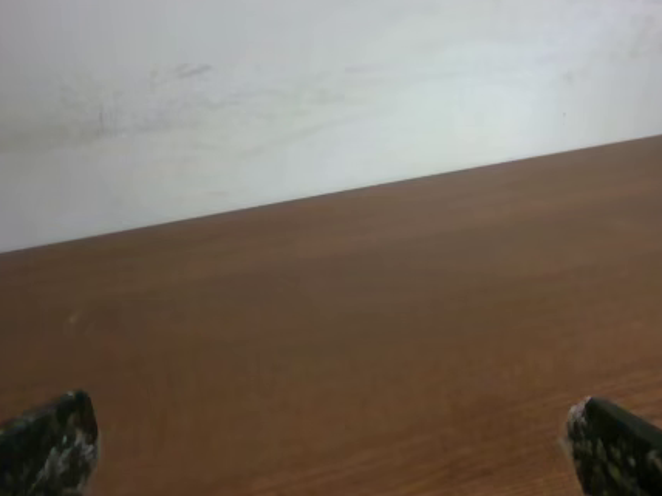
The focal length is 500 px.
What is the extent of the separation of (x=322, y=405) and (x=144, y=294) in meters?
0.236

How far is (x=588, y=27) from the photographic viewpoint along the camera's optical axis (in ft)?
1.941

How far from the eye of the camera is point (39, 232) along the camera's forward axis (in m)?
0.606

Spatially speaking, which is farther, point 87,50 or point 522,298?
point 87,50

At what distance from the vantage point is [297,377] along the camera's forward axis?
35.9 cm

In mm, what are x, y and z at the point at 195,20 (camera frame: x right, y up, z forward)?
(-142, 239, 527)

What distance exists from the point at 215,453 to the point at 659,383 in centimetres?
28.0

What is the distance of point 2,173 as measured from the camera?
568 mm

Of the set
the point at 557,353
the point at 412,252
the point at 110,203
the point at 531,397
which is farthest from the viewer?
the point at 110,203

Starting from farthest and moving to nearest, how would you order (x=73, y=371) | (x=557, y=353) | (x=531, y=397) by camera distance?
(x=73, y=371) → (x=557, y=353) → (x=531, y=397)

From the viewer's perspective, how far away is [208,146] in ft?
1.936

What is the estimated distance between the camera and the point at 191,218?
0.623m

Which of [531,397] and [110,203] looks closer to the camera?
[531,397]

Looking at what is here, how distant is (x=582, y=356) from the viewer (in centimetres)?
33.8

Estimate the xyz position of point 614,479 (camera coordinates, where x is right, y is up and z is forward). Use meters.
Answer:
(0.048, -0.039, 0.083)

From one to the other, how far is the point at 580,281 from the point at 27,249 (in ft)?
1.979

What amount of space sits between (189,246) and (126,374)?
20.1 cm

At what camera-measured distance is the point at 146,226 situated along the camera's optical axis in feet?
2.039

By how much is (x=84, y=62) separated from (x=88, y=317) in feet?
0.885

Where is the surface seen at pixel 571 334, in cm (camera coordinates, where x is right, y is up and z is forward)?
(17.4, -6.3, 35.7)

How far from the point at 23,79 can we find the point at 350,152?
0.361 m

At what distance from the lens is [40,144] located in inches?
22.08

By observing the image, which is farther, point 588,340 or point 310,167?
point 310,167
